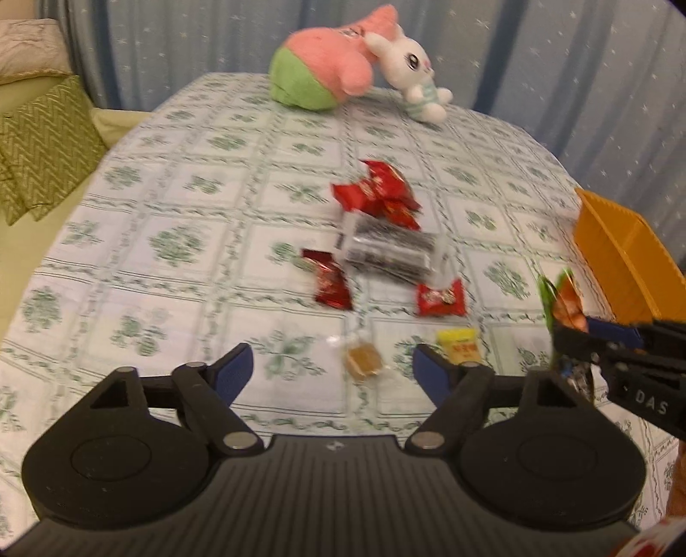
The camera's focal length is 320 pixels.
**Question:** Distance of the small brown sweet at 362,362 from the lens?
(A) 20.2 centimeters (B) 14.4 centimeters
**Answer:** A

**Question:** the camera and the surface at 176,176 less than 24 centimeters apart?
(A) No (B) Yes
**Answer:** A

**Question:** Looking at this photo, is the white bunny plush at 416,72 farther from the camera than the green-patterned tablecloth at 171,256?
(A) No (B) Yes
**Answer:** B

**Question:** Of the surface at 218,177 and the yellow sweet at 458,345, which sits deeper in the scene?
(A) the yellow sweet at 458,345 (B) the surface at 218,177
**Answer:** B

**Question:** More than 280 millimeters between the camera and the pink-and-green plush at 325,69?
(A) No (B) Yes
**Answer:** B

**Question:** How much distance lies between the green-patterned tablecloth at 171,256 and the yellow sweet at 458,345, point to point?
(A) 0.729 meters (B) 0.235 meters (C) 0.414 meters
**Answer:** B

